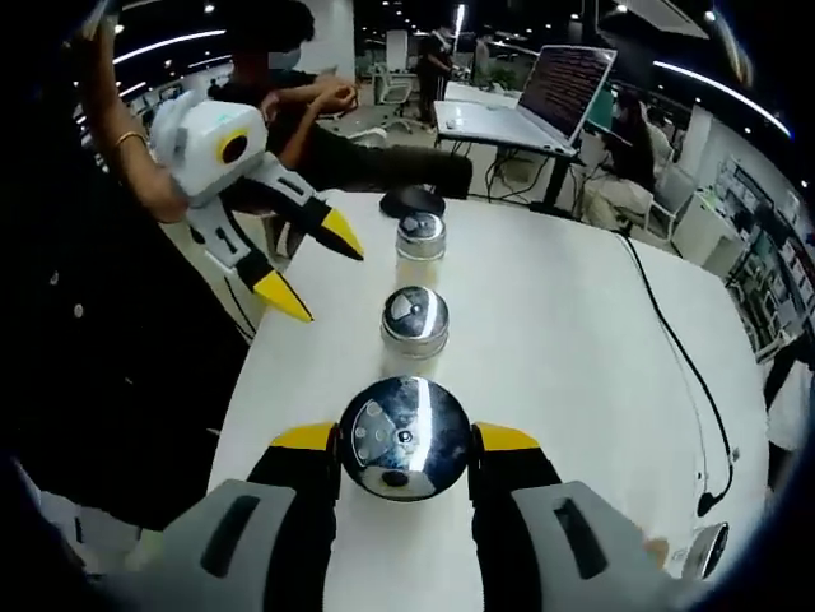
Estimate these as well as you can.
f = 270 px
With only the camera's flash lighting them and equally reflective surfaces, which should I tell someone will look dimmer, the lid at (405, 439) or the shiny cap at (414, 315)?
the shiny cap
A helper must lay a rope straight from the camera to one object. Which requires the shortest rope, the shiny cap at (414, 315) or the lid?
the lid
